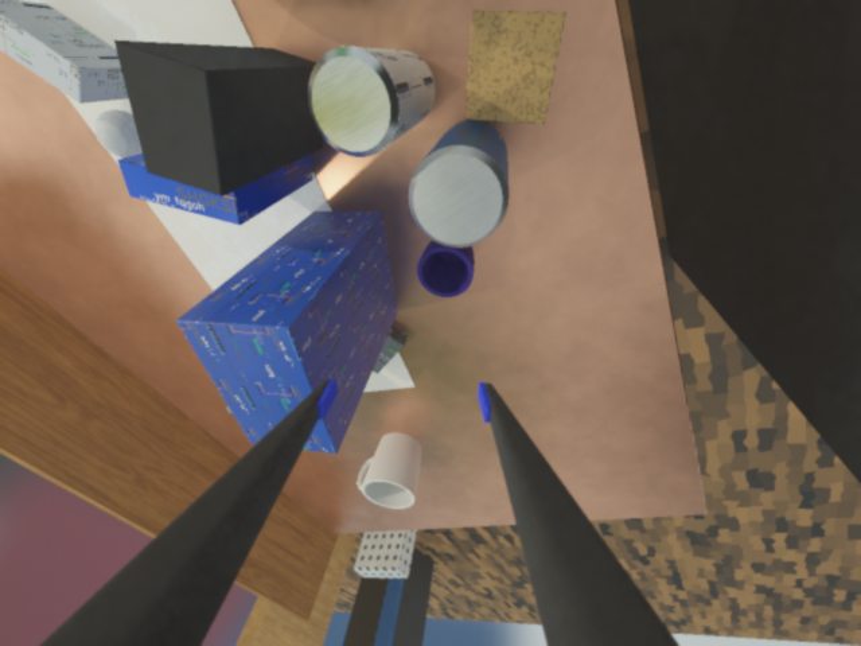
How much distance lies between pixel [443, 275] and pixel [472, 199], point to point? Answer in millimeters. Approximately 148 mm.
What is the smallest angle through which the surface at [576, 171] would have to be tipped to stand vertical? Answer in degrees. Approximately 90°.
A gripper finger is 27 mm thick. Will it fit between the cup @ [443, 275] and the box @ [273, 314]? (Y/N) Y.
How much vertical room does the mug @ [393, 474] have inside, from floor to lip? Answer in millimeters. Approximately 80 mm.
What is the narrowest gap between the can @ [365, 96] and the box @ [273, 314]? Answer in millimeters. Approximately 82 mm.
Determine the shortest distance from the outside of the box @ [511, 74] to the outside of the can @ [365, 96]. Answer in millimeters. Approximately 30 mm.
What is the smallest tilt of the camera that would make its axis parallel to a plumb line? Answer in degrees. Approximately 38°.
